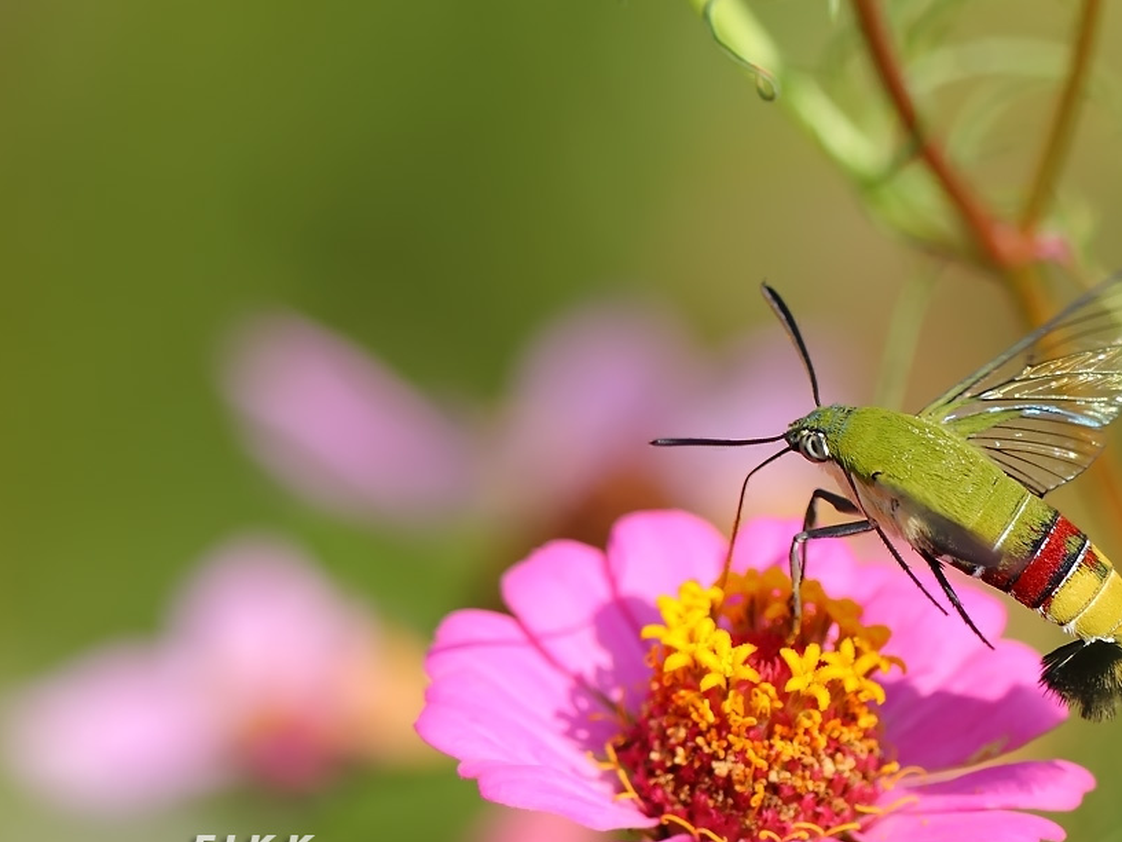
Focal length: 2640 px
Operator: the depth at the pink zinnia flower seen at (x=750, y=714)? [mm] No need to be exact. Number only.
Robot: 199
